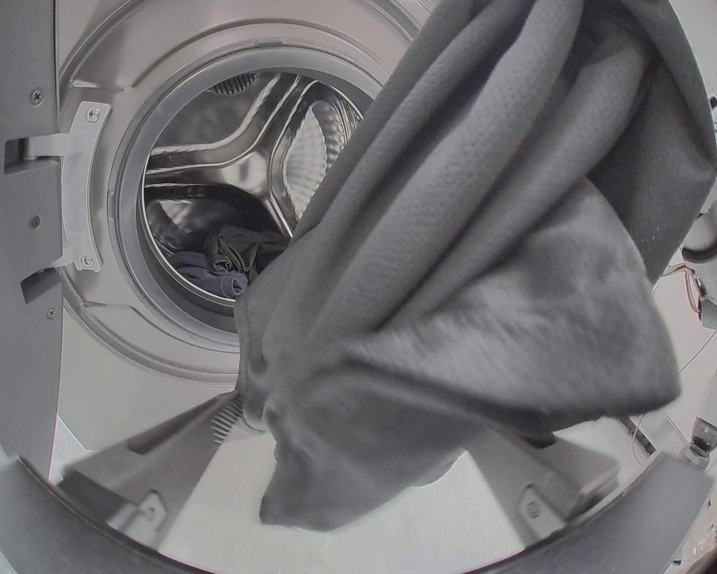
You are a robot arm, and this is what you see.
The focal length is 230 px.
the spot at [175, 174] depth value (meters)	0.319
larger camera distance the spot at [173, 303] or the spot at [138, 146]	spot at [173, 303]
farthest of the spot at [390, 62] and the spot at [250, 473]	spot at [250, 473]
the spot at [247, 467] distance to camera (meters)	0.367
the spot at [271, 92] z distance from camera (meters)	0.330
